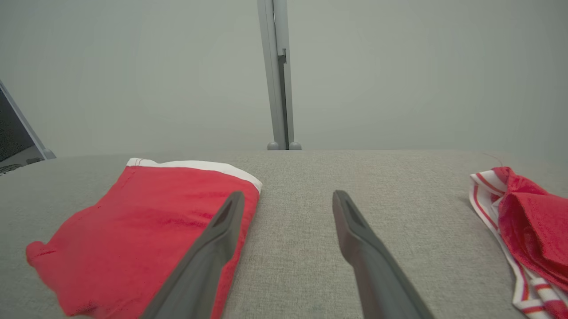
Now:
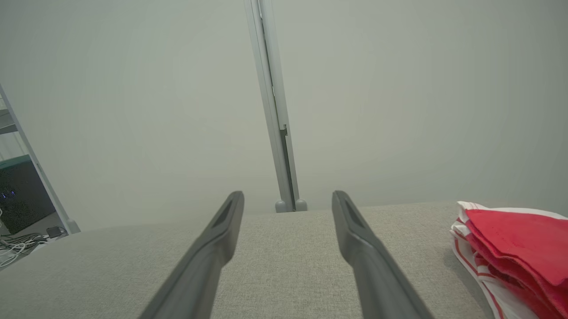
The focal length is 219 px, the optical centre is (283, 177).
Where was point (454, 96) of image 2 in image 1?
[487, 32]
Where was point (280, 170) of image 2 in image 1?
[275, 106]
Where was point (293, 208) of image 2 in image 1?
[287, 148]
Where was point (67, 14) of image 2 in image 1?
out of view
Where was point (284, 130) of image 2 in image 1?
[282, 56]
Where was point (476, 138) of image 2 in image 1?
[499, 86]
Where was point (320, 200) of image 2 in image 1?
[316, 144]
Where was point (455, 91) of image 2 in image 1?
[489, 25]
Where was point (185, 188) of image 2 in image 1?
[168, 120]
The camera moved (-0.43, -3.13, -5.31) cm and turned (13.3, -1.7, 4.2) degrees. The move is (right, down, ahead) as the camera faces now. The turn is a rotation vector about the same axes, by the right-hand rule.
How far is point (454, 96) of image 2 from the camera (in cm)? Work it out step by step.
Same point in image 1: (487, 32)
Lens distortion: too large to triangulate
Depth by eye: about 58.3 cm
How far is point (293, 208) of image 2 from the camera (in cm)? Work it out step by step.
Same point in image 1: (287, 148)
Lens distortion: small
With the camera's turn undone = (287, 148) rotated by (-13.3, 1.7, -4.2) degrees = (293, 199)
Disparity in y = 199 - 208 = -9 px, too small to triangulate
Depth by eye: about 80.5 cm
